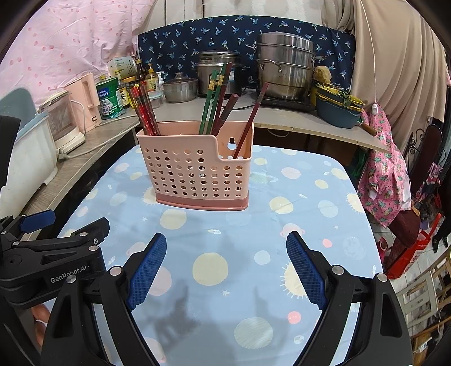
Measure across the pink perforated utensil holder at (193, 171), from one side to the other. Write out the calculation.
Physical size: about 15.9 cm
Edge pixels: (194, 121), (194, 209)
Size in pixels = 209 - 121 = 88 px
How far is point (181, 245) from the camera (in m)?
0.265
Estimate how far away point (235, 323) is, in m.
0.176
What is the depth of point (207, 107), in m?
0.264
